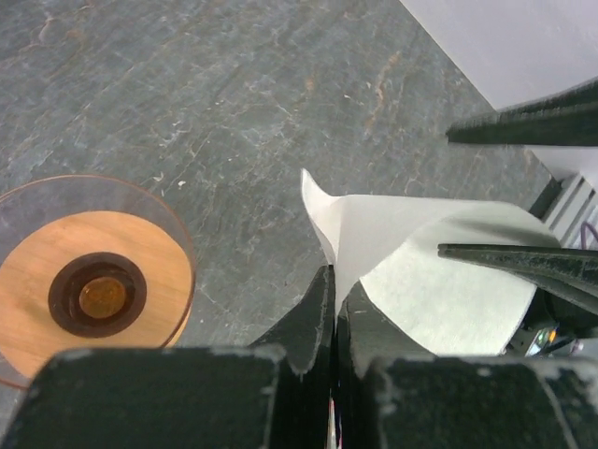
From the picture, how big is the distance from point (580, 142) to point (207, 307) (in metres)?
0.382

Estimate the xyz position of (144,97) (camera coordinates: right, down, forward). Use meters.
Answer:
(-0.180, -0.149, 0.493)

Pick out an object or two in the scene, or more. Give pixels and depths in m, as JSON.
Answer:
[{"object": "dripper", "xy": [78, 285], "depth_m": 0.296}, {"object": "paper", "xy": [425, 257], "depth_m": 0.160}]

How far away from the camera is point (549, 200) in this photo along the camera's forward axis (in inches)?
25.64

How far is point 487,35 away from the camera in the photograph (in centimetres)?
65.3

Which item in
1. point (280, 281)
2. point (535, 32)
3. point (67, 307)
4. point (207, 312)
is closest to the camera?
point (67, 307)

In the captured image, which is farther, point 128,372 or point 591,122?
point 591,122

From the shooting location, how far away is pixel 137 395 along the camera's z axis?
3.3cm

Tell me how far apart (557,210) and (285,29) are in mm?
529

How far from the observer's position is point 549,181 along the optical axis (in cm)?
66.3

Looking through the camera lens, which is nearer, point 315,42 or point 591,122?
point 591,122

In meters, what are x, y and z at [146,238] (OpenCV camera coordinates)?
(-0.110, 0.011, 0.307)

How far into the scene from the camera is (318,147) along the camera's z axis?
542mm

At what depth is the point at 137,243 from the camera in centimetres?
30.4

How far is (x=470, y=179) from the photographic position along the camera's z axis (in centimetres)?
60.6

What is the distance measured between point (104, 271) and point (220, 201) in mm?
195

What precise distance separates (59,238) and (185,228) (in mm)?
161

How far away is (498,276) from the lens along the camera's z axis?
0.163m
